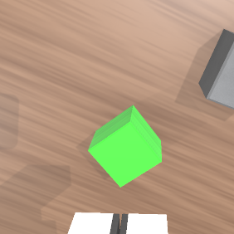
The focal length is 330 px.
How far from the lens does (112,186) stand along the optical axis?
0.299 metres

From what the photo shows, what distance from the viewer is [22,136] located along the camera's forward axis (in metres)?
0.290

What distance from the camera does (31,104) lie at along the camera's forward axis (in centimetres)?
27.9

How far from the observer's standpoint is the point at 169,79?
25.9 centimetres

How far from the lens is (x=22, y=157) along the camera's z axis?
29.8cm

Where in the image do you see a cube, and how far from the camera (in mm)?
(126, 147), 240 mm
